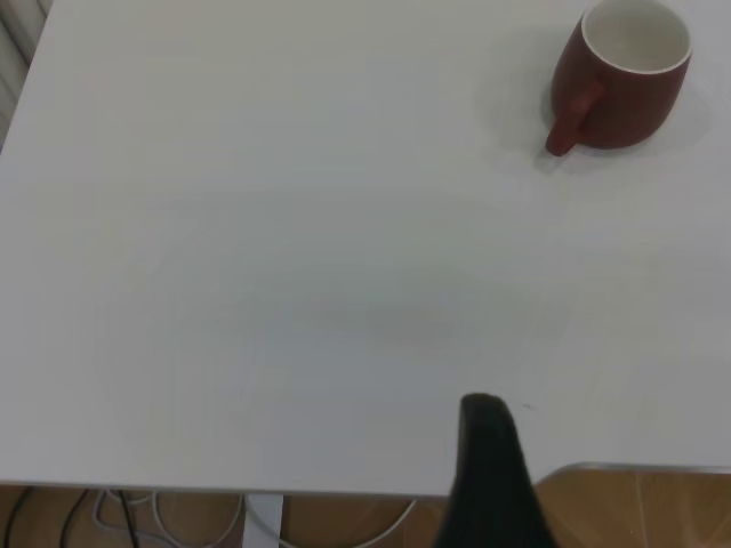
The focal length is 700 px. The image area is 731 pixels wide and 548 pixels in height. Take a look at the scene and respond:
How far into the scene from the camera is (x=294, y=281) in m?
0.522

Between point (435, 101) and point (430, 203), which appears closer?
point (430, 203)

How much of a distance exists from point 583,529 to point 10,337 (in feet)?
4.224

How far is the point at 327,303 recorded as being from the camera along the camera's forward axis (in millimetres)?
514

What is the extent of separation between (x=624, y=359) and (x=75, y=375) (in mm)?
383

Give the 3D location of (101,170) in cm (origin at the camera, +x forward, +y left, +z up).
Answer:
(56.8, 21.9, 9.0)

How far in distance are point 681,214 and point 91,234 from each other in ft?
1.484

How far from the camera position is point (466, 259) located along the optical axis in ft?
1.731

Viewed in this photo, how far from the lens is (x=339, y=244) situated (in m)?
0.535

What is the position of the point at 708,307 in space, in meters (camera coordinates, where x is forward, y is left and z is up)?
(0.507, -0.240, -0.018)

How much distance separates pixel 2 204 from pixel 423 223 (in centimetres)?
33.0

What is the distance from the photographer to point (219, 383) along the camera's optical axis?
1.607ft

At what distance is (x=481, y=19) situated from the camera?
2.068ft

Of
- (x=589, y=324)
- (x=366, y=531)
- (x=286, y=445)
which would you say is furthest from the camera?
(x=366, y=531)

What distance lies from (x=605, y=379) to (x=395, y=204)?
202 mm

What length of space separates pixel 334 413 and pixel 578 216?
0.241 meters

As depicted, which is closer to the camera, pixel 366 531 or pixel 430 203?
pixel 430 203

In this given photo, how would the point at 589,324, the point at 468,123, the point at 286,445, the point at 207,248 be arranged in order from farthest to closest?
the point at 468,123
the point at 207,248
the point at 589,324
the point at 286,445

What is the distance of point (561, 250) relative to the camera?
1.736ft

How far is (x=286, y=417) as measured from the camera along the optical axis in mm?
479

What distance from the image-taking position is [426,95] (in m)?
0.595

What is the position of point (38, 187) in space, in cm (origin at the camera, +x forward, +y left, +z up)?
(56.2, 26.6, 7.5)

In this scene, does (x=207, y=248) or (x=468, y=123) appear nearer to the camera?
(x=207, y=248)
